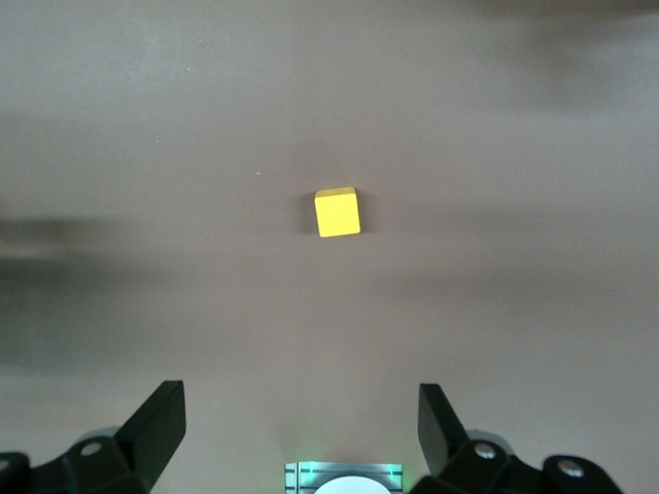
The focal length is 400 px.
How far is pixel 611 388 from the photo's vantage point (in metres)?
0.605

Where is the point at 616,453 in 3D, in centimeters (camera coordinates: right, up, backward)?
(46.3, -33.4, -64.4)

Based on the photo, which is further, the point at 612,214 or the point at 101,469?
the point at 612,214

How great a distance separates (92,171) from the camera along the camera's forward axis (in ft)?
1.668

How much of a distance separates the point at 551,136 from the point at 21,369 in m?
0.824

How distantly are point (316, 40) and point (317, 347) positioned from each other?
1.336 ft

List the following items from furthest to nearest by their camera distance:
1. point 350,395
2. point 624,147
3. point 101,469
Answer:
point 350,395 → point 624,147 → point 101,469

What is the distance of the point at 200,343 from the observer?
1.927ft

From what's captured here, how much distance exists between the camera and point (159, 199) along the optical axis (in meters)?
0.520

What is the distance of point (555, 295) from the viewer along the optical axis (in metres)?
0.557

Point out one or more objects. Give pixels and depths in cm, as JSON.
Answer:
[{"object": "block", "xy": [337, 213], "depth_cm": 47.3}]

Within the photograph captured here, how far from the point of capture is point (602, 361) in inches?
23.23

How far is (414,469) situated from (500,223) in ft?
1.421

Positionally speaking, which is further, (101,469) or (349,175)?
(349,175)

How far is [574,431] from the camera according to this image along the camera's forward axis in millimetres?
631

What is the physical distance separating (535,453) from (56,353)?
77.3 cm

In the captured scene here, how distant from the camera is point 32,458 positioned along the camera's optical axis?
2.155 ft

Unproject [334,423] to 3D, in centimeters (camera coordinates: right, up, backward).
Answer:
(0.3, -27.8, -63.1)
